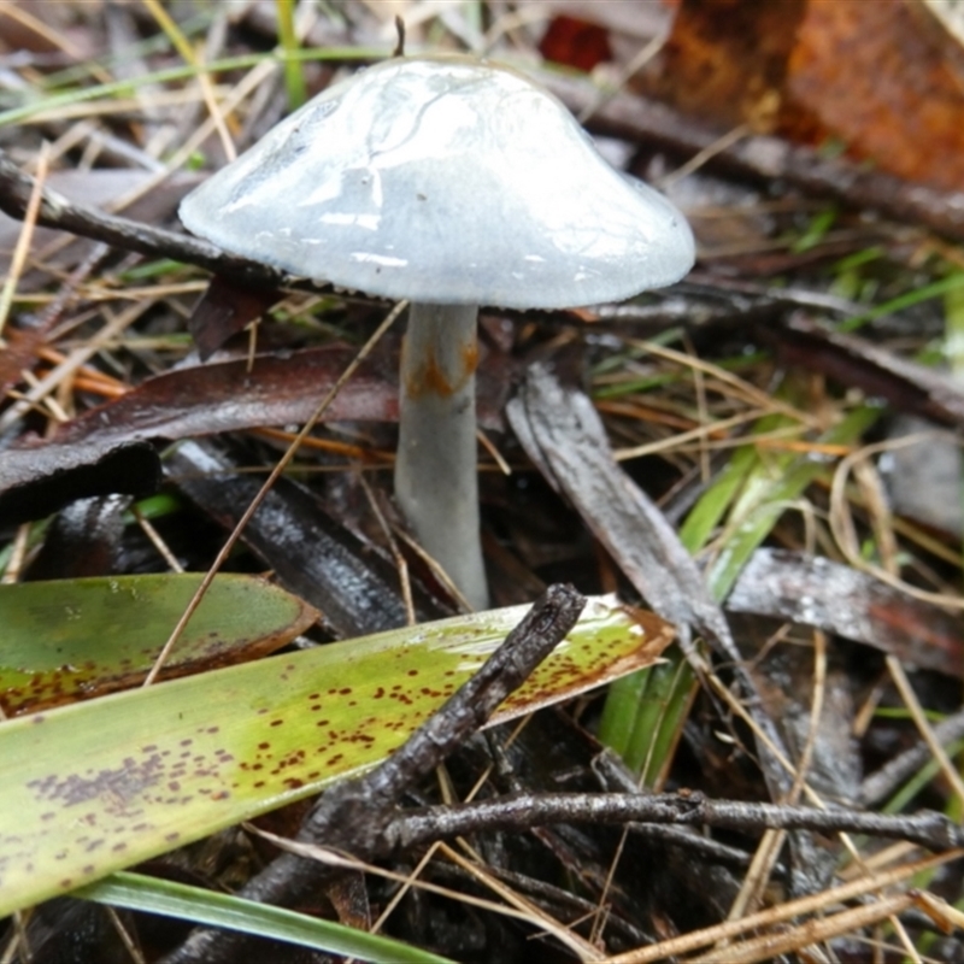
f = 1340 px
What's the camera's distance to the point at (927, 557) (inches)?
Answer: 6.5
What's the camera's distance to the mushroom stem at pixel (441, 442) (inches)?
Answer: 5.3
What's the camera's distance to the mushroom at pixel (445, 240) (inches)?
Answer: 4.2
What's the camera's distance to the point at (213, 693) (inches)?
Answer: 4.2
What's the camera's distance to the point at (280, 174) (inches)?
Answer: 4.4
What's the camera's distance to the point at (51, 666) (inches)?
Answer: 4.4
